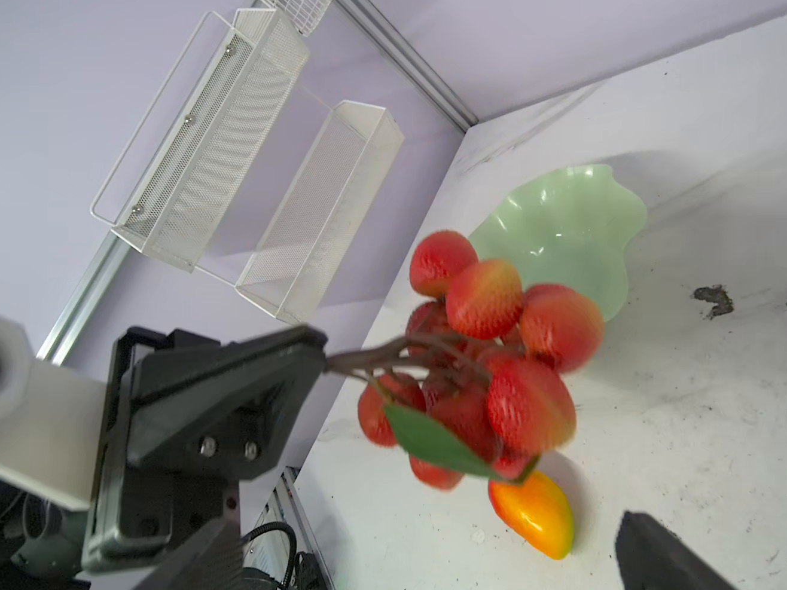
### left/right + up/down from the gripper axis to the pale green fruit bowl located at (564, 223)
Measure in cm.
right by 16.0, down by 3.7

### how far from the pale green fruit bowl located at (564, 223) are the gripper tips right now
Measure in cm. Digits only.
40.5

